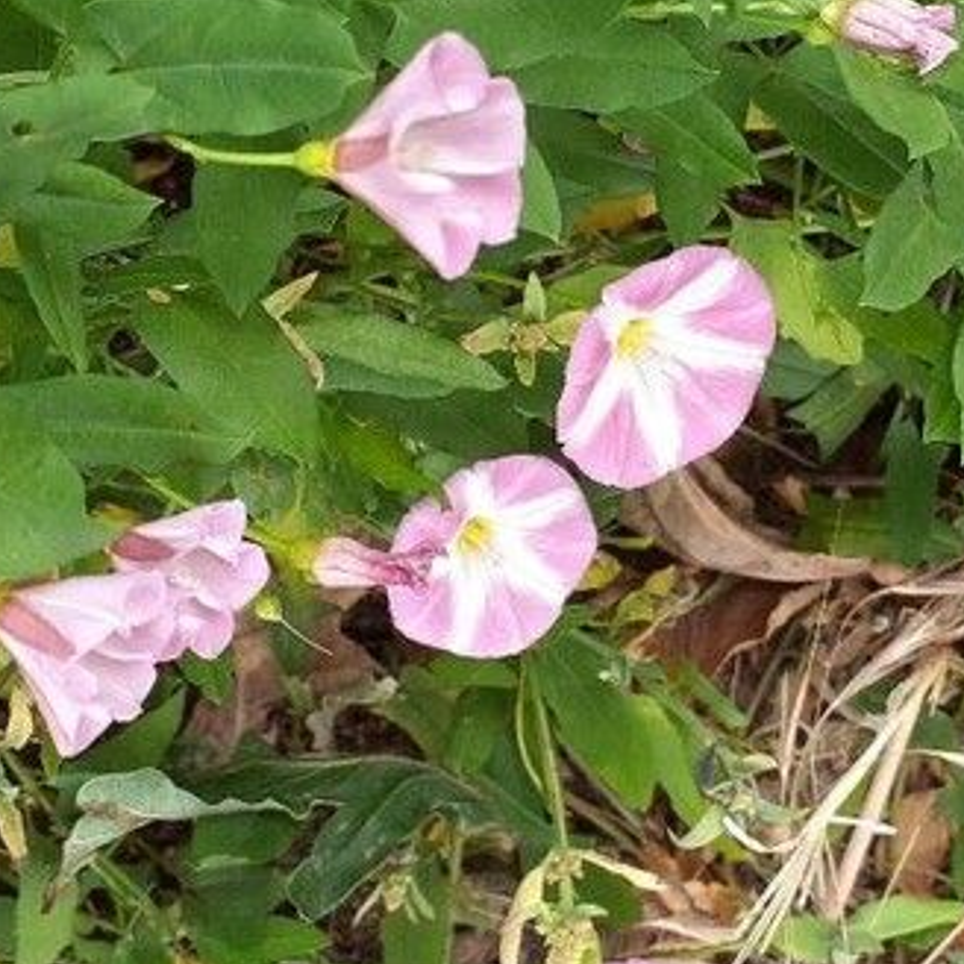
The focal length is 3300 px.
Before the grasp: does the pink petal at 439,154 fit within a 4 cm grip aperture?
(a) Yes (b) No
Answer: a
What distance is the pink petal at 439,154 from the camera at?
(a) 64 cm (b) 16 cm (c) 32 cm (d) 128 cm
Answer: c
